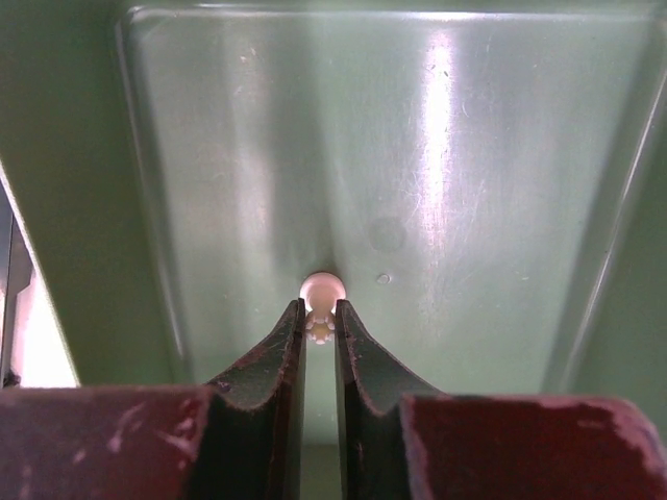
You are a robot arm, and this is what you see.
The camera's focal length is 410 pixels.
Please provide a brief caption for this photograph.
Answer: Gripper holding a small pale object
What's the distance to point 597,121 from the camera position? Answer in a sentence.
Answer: From the lens, point 597,121 is about 5 in away.
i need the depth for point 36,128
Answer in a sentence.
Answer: From the lens, point 36,128 is about 4 in away.
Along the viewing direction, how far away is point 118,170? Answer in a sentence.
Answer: The picture puts point 118,170 at a depth of 5 in.
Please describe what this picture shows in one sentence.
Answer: The picture shows the dark fingers of a gripper holding a small, pale pinkish object above a smooth green container.
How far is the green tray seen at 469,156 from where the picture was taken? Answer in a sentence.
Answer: The green tray seen at 469,156 appears at a camera distance of 6 in.
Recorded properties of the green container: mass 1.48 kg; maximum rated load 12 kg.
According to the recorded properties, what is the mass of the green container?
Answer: The mass of the green container is 1.48 kg.
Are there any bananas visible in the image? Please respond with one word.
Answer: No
